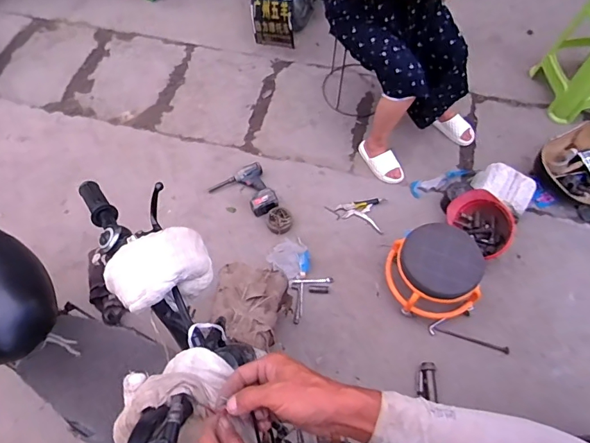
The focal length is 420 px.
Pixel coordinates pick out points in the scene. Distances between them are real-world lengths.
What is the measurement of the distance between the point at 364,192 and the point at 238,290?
2.535 feet

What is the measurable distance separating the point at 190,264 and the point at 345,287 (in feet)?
3.578

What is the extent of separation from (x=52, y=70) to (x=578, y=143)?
102.04 inches

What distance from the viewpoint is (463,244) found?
1.460m

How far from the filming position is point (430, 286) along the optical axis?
4.613 feet

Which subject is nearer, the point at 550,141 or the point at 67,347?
the point at 67,347

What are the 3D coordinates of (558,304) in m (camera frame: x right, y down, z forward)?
(0.955, 0.300, 1.573)

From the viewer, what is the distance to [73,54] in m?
2.292

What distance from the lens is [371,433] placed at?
1.448ft

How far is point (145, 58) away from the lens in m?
2.250

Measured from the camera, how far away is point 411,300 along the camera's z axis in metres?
1.476

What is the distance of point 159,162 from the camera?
190.7 centimetres

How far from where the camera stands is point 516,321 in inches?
61.18

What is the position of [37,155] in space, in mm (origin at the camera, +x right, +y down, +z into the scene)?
(-1223, -312, 1963)

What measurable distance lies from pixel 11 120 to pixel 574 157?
2.625m

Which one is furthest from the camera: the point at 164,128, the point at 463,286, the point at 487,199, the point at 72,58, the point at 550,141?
the point at 72,58

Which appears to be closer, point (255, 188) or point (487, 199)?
point (487, 199)

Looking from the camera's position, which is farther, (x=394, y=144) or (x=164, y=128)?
(x=164, y=128)

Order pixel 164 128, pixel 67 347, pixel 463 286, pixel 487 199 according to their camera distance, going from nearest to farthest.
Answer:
pixel 67 347
pixel 463 286
pixel 487 199
pixel 164 128

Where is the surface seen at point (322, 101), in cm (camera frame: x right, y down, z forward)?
(13.8, -60.1, 211.8)

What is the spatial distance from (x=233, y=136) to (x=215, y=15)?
77.2cm

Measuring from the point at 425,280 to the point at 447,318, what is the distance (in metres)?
0.199

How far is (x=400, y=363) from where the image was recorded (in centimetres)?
147.3
